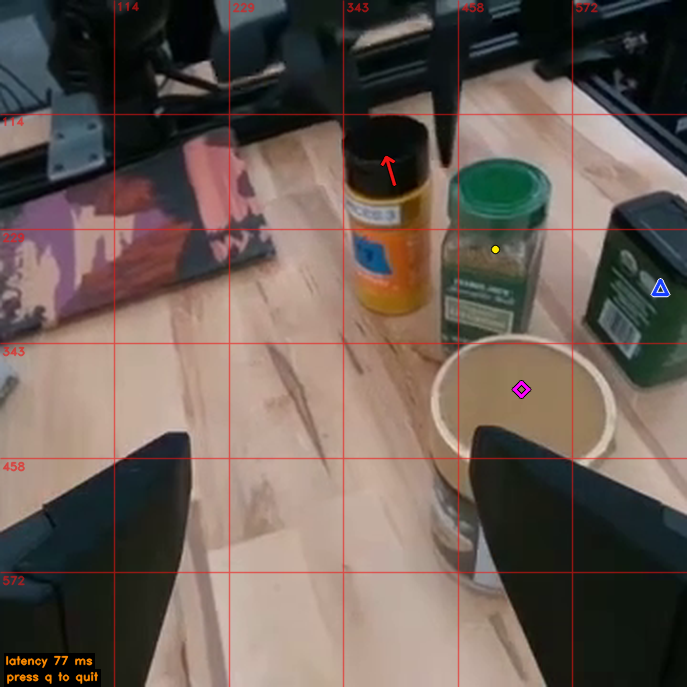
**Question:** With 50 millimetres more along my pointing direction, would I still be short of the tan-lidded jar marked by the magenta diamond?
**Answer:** yep

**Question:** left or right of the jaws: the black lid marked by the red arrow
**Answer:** right

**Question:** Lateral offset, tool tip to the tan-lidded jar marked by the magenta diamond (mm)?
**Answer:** right: 72 millimetres

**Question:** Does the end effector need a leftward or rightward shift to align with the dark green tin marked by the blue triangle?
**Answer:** right

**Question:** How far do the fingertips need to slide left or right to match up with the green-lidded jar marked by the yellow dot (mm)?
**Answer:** right: 86 millimetres

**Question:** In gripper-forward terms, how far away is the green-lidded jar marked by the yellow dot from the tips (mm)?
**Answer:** 184 millimetres

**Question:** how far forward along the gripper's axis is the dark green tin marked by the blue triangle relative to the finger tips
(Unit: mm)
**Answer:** 174 millimetres

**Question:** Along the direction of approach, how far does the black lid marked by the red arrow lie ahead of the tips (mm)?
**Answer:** 220 millimetres

